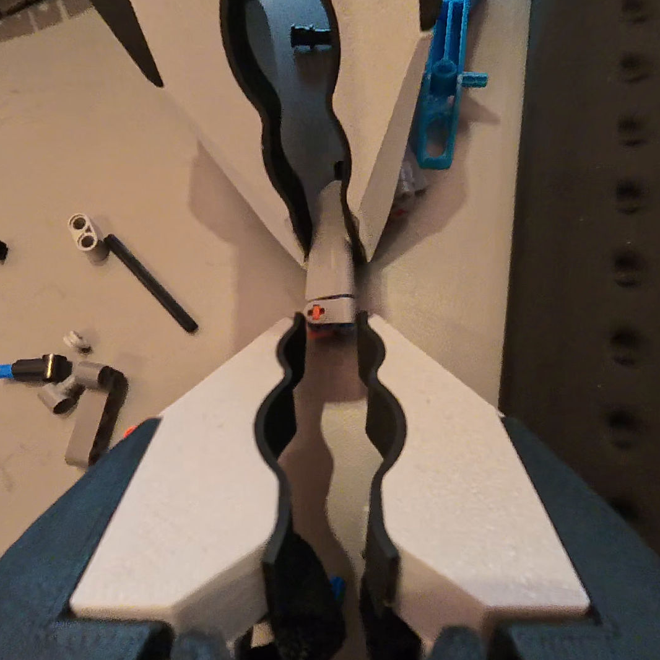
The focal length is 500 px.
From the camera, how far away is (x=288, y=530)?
0.235ft

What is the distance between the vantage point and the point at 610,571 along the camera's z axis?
0.210ft

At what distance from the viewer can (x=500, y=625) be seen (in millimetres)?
58

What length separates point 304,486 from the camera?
5.73 inches

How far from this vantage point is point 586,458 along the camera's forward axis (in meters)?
0.121

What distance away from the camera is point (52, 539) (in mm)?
69

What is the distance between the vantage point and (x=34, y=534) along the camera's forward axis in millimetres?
70

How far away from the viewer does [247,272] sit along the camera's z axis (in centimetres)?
17.1

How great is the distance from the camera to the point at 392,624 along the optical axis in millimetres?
130
